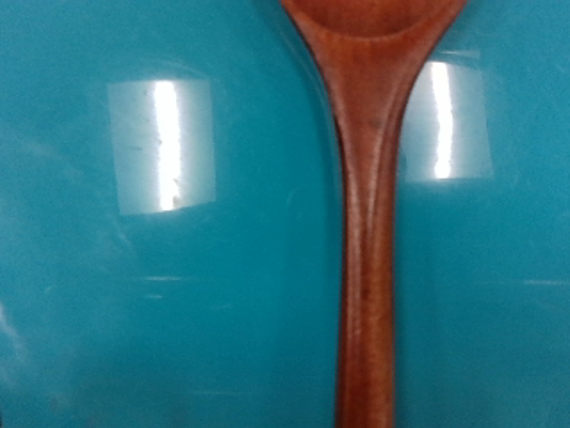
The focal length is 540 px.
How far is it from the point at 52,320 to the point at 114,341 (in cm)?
1.1

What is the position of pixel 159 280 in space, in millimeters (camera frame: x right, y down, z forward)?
(-22, 11, 91)

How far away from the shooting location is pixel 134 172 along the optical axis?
0.092 m

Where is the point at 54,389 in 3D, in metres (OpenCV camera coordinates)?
(-0.039, 0.029, 0.089)

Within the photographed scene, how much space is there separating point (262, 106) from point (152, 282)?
3.5cm

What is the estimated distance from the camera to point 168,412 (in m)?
0.089

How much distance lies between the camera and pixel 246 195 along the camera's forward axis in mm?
91

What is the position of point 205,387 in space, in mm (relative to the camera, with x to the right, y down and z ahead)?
(-14, 28, 89)

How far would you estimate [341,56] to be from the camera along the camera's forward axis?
80mm

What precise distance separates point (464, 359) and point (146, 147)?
0.063 m

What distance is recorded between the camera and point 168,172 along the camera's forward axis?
0.301 ft

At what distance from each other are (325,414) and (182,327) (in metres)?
0.027

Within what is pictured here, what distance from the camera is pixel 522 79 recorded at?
3.55 inches

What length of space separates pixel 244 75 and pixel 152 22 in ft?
0.060

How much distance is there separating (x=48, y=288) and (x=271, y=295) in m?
0.037

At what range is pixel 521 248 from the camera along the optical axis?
89mm

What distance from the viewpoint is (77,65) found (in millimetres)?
93

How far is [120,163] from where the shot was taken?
0.092 metres
